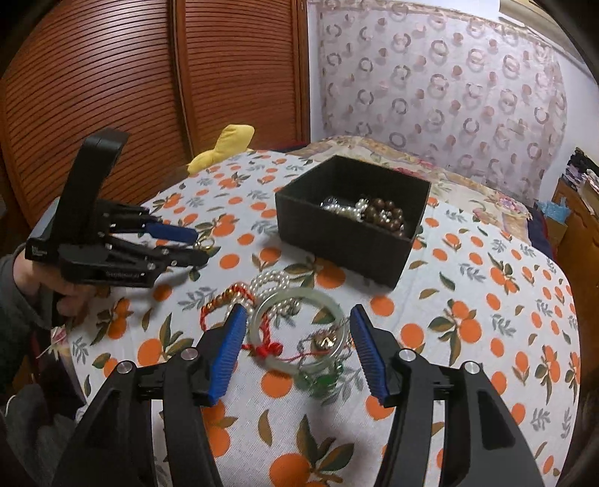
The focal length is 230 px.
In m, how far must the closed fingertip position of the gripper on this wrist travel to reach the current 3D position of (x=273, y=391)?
0.059

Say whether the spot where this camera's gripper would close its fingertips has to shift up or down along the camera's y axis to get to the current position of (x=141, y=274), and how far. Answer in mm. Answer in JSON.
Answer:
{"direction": "up", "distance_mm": 21}

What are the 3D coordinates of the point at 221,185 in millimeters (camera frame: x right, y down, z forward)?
(-126, -111, 354)

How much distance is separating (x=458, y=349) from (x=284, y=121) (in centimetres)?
129.3

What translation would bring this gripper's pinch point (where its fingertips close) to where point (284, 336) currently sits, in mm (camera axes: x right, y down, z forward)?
(-12, 26, 36)

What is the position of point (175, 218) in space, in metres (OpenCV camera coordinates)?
(-0.172, -0.048, 0.289)

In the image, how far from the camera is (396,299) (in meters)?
0.185

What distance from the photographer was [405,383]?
6.4 cm

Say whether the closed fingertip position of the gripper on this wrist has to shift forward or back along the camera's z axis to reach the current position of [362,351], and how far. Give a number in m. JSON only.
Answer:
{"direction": "back", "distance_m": 0.036}

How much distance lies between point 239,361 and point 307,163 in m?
0.357

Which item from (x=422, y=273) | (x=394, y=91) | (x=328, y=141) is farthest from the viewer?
(x=394, y=91)

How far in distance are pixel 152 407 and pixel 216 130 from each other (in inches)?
38.02

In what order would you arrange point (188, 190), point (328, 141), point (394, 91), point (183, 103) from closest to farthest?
point (188, 190), point (183, 103), point (328, 141), point (394, 91)

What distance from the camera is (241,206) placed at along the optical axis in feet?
0.988

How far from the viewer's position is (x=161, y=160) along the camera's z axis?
0.710 m

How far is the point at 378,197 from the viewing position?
27.3cm

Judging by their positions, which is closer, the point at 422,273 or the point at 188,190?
the point at 422,273

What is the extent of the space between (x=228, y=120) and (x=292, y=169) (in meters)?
0.688

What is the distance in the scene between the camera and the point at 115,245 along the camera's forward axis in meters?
0.143

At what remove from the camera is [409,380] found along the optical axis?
0.062 metres

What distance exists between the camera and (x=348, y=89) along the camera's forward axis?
5.607ft

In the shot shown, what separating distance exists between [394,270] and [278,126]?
117.7 cm

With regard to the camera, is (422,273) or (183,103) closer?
(422,273)

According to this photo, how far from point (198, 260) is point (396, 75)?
6.947 ft

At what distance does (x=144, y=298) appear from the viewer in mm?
190

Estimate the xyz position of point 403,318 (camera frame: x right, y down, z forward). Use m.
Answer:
(0.087, 0.054, 0.170)

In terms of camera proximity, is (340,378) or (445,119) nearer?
(340,378)
